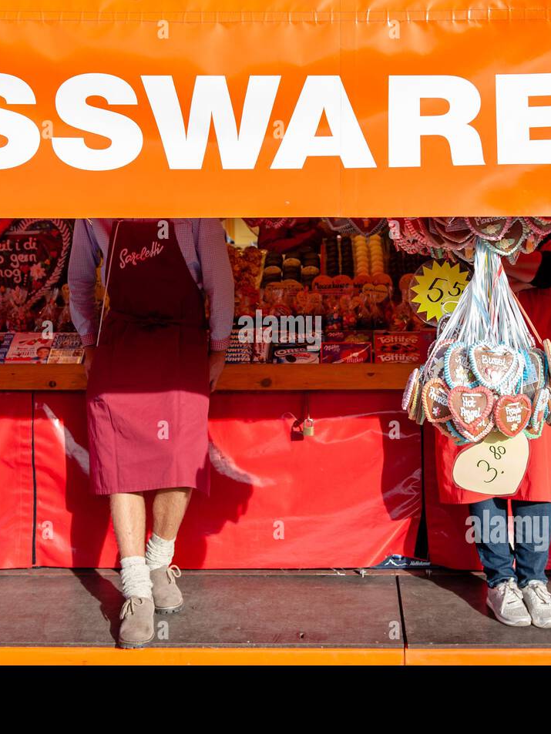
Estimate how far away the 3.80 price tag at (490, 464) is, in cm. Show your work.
Edge pixels: (453, 465), (527, 464)
True size ≈ 27.1 cm
Size in the image = sqrt((527 - 453)^2 + (465 - 464)^2) = 74 px
Focal length ≈ 890 px
Distance from the camera = focal length * true size / size in the image = 890 * 27.1 / 74 = 325.9 cm
